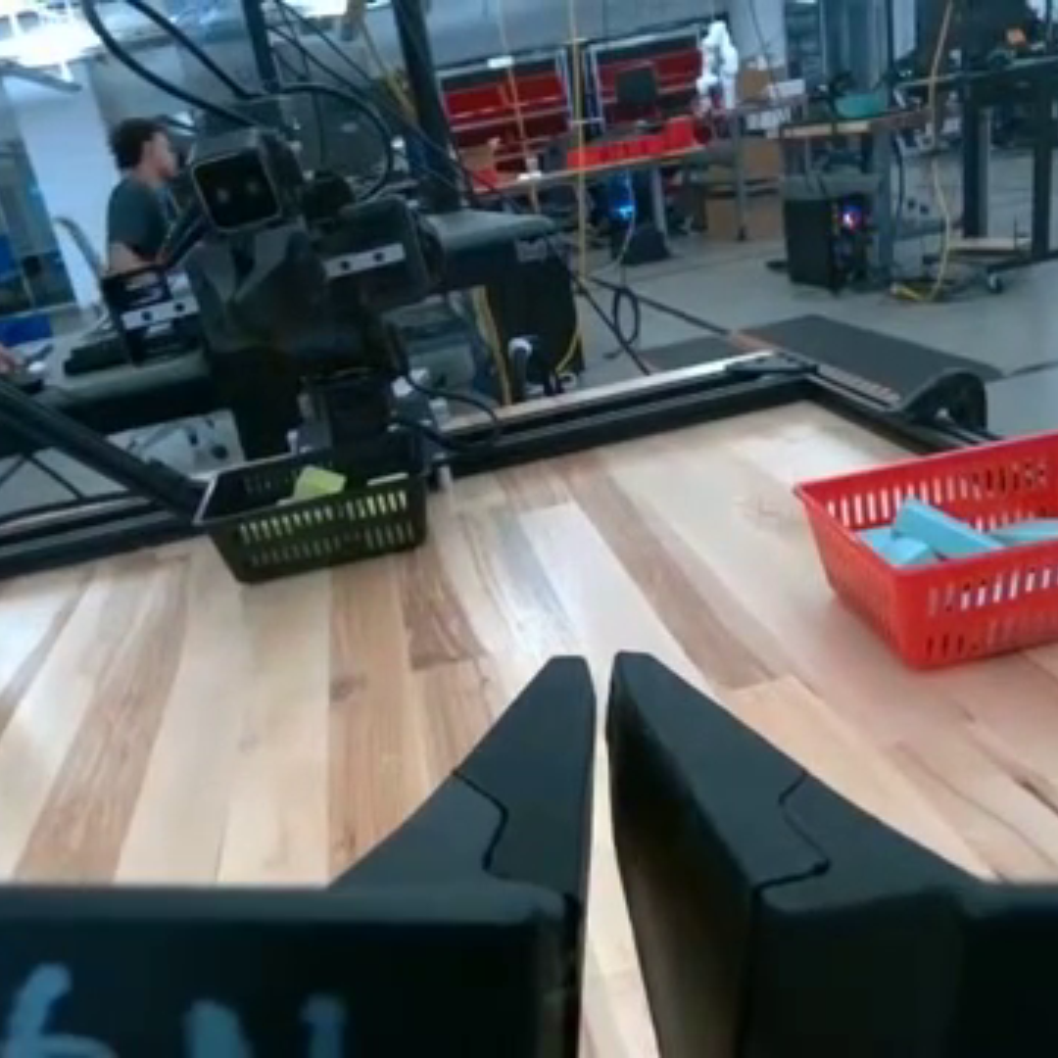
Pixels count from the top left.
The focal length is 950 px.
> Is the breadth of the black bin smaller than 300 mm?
yes
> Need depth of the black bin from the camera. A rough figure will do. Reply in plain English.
I'd estimate 616 mm.
